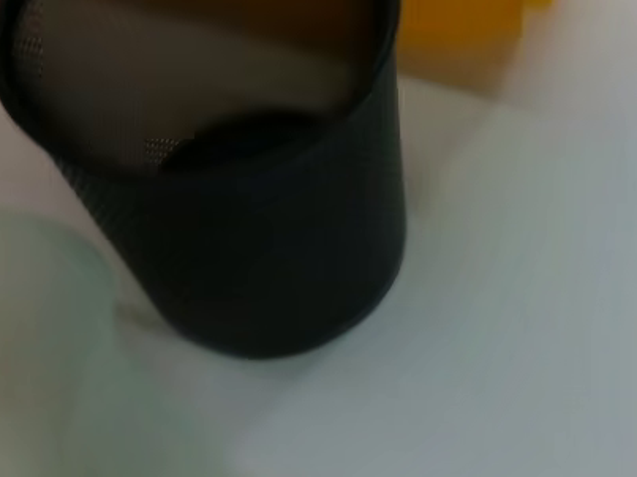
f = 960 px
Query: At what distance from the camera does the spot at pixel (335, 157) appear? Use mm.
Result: Approx. 188 millimeters
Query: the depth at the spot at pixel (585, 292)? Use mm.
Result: Approx. 264 millimeters
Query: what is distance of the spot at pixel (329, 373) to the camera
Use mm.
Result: Approx. 262 millimeters
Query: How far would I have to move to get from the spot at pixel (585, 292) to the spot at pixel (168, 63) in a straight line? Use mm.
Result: Approx. 129 millimeters
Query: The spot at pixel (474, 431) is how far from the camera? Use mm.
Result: Approx. 250 millimeters
